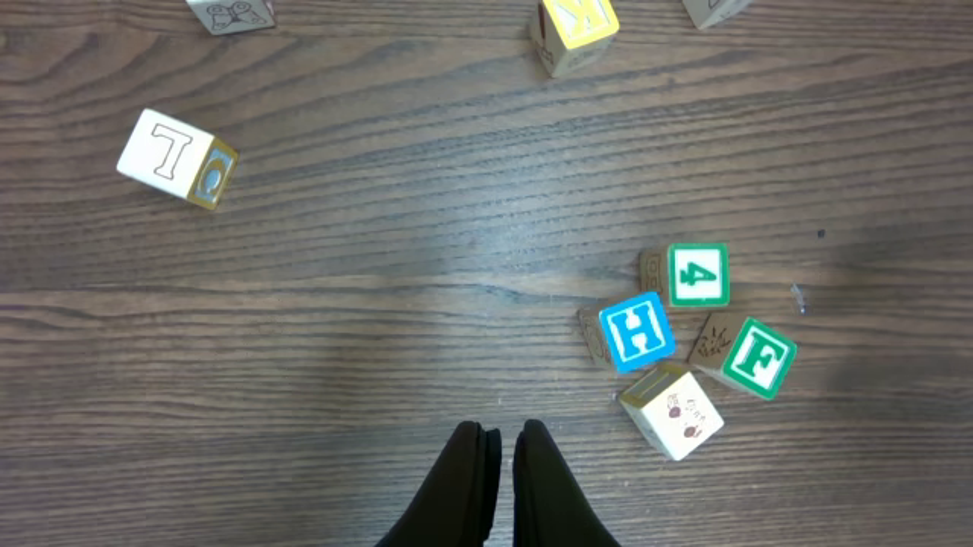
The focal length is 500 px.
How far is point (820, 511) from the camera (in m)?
0.263
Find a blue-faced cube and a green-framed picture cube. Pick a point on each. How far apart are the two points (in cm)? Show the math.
Blue-faced cube: pixel (627, 328), depth ≈ 22.2 cm
Green-framed picture cube: pixel (684, 272), depth ≈ 22.8 cm
Offset across the image ≈ 3.8 cm
Depth offset = 22.8 - 22.2 = 0.6 cm
Distance = sqrt(offset across the image^2 + depth offset^2) = sqrt(3.8^2 + 0.6^2) = 3.8 cm
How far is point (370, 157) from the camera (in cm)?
24.3
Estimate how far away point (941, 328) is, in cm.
27.6
